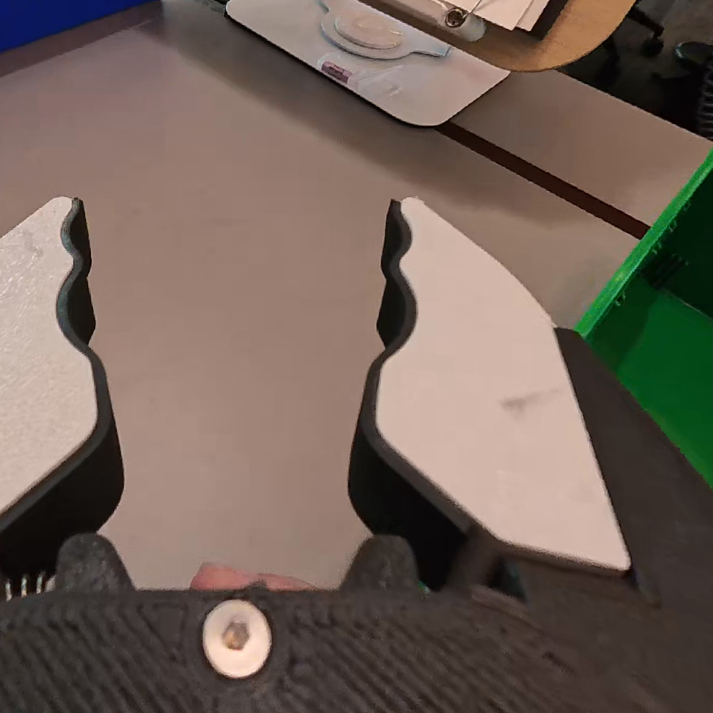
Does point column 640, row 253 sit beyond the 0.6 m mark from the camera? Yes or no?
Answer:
No
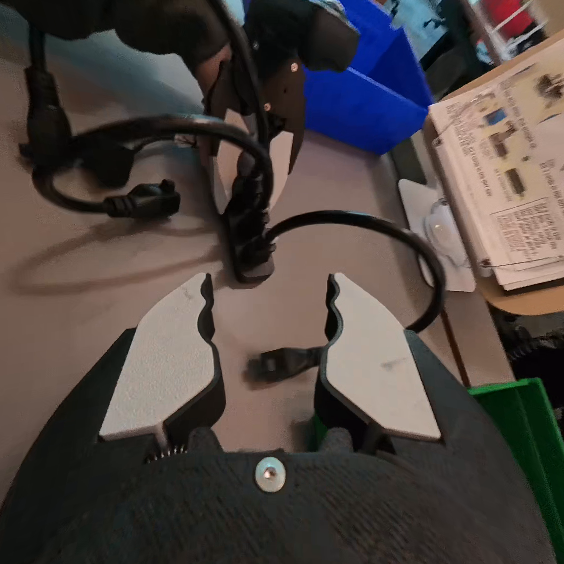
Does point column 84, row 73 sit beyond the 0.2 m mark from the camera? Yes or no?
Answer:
Yes
